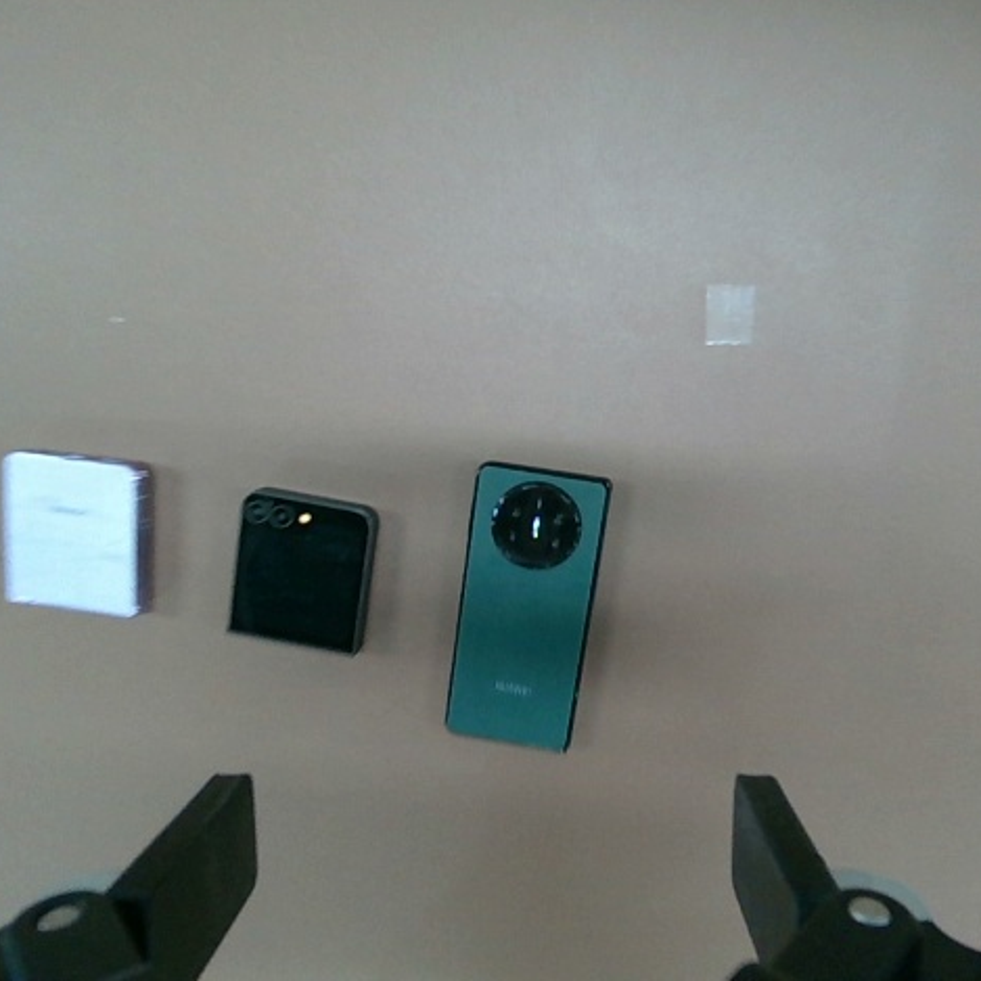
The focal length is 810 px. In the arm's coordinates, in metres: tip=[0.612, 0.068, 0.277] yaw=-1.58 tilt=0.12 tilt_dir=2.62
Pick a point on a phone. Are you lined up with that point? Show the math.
Phone: at (536, 519)
Spot straight below the gripper: (556, 511)
Error right in the image ≈ -0.011 m
Error up in the image ≈ -0.004 m
Image right, in the arm's axes = (cos(yaw), sin(yaw)) = (cos(-1.58), sin(-1.58)) = (-0.009, -1.000)
Image up, in the arm's axes = (-sin(yaw), cos(yaw)) = (1.000, -0.009)
Move = error right × image right + error up × image up = -0.011 × (-0.009, -1.000) + (-0.004) × (1.000, -0.009) = (-0.004, 0.011) m
New position = tip + move = (0.612, 0.068) + (-0.004, 0.011) = (0.608, 0.079) m
Length of the move = √((-0.004)² + 0.011²) = 0.012 m
Lined up (within 0.02 m)? 0.012 < 0.02, so yes
